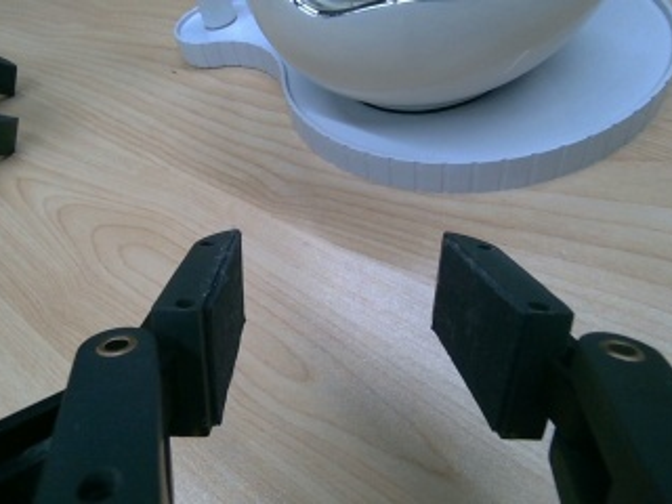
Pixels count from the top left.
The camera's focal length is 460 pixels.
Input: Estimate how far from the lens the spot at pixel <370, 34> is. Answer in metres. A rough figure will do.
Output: 0.14 m
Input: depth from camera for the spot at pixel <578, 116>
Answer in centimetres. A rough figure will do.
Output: 17 cm
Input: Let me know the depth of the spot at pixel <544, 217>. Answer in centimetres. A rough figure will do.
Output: 16 cm
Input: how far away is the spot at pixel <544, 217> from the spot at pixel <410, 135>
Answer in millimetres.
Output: 57 mm
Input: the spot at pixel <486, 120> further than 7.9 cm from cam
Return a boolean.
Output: true
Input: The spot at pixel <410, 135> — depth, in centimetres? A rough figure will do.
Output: 18 cm
